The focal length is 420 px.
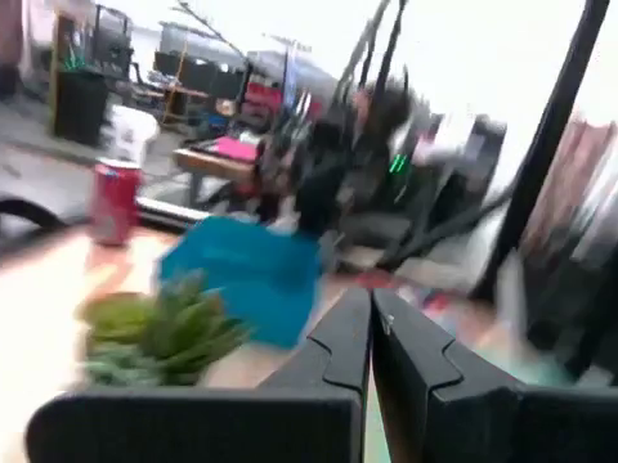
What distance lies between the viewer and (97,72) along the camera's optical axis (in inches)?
190.42

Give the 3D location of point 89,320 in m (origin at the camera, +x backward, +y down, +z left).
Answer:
(-0.324, 0.068, 0.166)

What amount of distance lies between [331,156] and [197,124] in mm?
4616

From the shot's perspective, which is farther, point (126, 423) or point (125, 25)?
point (125, 25)

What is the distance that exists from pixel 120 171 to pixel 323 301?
355 millimetres

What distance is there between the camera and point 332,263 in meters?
0.76

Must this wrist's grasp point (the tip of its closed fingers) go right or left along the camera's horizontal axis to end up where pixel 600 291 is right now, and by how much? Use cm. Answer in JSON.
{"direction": "right", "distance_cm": 53.9}

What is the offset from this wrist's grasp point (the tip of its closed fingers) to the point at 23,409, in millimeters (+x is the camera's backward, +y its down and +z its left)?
(-211, 113, 228)

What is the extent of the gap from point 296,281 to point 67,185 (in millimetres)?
3688

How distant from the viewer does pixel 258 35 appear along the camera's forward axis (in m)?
4.42

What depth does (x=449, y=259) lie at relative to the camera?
81.2 centimetres

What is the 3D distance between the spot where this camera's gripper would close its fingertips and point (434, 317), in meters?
0.64

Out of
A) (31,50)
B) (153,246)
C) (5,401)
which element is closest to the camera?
(5,401)

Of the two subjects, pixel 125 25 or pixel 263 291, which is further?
pixel 125 25

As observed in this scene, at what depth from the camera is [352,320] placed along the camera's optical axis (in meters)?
0.08

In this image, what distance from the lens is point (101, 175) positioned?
61.6 centimetres

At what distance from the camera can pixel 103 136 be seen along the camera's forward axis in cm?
502.0

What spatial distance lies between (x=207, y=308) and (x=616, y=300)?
0.77 meters

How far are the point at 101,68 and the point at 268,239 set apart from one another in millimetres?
5059

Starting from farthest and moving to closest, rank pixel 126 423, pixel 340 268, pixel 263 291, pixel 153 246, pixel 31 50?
pixel 31 50
pixel 340 268
pixel 153 246
pixel 263 291
pixel 126 423

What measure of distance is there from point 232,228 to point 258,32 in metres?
4.28

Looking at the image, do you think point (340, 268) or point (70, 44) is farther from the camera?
point (70, 44)

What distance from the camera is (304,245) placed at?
0.70 metres

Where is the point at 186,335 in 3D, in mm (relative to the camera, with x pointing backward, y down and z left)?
(-306, 75, 88)

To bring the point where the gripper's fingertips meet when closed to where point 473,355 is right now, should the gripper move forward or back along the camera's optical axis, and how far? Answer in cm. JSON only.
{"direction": "back", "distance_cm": 4.1}

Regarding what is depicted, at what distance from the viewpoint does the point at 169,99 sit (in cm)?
488.3

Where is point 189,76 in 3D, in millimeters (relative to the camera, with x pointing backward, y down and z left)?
(-4803, -1752, 1336)
